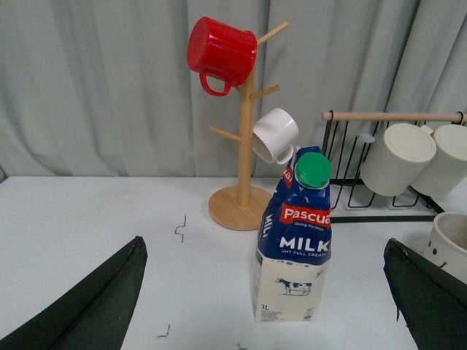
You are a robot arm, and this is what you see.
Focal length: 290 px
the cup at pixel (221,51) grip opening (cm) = 8.6
